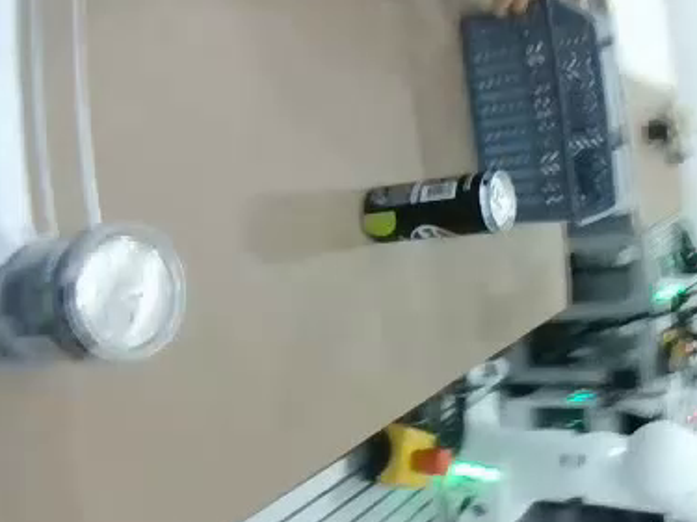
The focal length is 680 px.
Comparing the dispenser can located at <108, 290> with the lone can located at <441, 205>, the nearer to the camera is the dispenser can.
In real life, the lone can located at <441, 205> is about 14.8 centimeters long.
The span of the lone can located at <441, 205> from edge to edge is 5.3 centimeters.
